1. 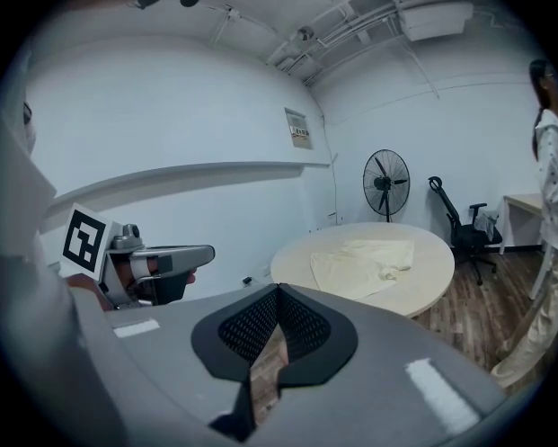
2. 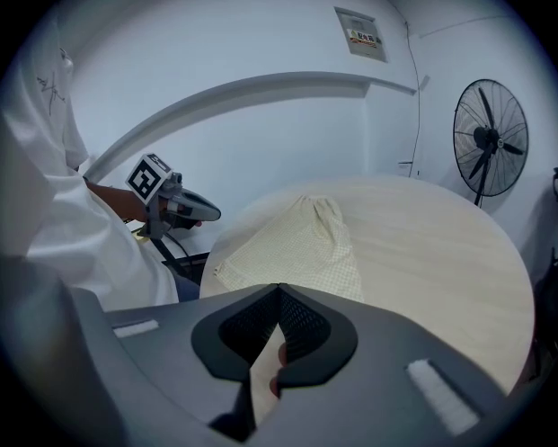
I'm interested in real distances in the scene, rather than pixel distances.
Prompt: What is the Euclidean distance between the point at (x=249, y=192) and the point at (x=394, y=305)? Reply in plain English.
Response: I get 1.16 m.

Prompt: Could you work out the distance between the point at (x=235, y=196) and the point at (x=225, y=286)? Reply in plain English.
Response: 1.01 m or so.

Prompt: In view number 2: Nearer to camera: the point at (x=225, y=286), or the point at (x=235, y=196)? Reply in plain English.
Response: The point at (x=225, y=286), I think.

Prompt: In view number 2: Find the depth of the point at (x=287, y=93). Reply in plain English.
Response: It's about 0.78 m away.

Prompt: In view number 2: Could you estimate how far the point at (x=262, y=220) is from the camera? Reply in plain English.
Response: Roughly 0.44 m from the viewpoint.

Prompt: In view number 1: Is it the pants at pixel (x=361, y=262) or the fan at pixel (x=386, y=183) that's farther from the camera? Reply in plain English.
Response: That would be the fan.

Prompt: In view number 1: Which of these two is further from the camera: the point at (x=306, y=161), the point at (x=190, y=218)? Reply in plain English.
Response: I think the point at (x=306, y=161).

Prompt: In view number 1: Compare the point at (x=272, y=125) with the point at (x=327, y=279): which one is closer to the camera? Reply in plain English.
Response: Closer: the point at (x=327, y=279)

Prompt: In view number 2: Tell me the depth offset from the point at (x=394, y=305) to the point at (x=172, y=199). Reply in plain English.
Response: 0.08 m more distance.

